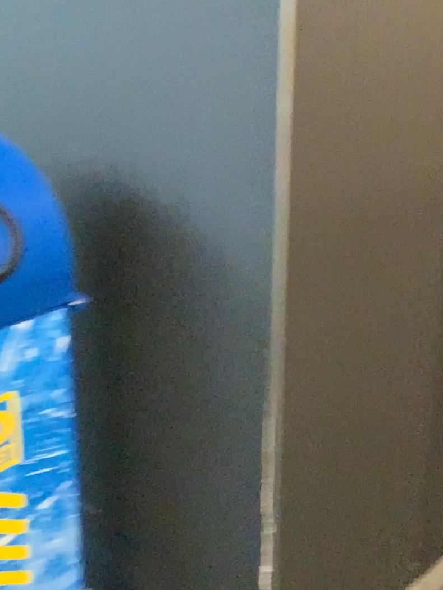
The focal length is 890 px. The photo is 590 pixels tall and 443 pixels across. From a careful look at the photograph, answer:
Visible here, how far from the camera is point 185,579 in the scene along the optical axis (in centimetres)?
168

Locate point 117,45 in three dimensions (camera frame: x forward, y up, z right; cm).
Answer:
(143, 39, -16)

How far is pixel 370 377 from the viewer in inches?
61.6

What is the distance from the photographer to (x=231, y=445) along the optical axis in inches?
58.5

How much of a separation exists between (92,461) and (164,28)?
876 millimetres

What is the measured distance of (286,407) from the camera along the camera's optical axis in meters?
1.40

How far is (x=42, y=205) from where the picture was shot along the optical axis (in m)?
1.38

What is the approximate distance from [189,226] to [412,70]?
0.43 meters

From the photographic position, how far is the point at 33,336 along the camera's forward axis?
1.41m

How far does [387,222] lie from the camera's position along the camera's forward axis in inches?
58.3

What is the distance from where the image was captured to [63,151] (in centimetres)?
160

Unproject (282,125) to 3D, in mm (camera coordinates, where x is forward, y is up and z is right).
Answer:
(1228, 232, 83)

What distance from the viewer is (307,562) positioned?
5.15 ft

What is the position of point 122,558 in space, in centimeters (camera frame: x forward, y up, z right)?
(181, -54, -20)
